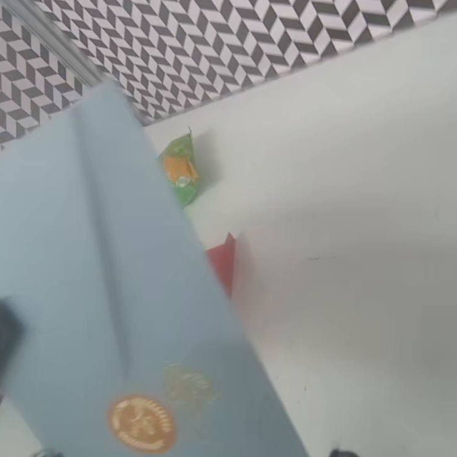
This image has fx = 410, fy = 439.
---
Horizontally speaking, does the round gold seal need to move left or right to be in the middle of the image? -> right
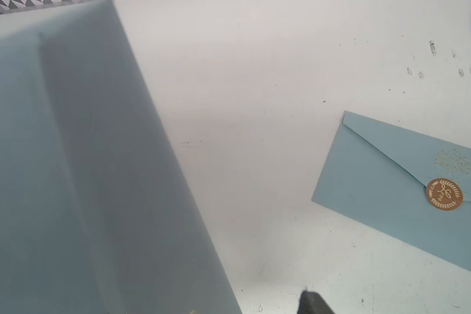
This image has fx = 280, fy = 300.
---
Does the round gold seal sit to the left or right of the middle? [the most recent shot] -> right
